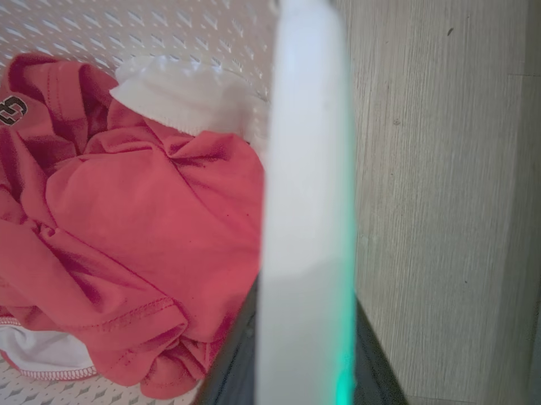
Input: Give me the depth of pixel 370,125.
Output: 26.9 cm
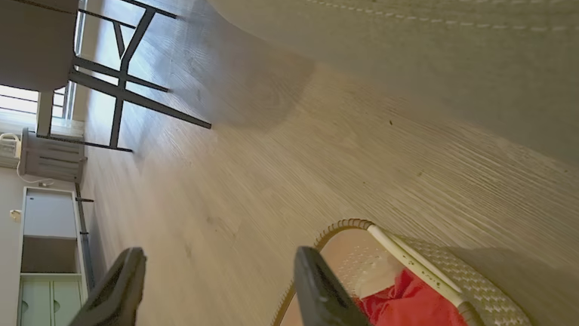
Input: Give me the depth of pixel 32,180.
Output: 276.4 cm
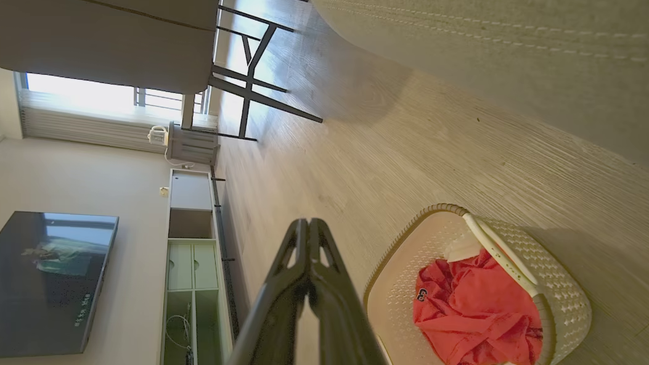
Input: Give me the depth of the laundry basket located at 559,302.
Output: 32.1 cm
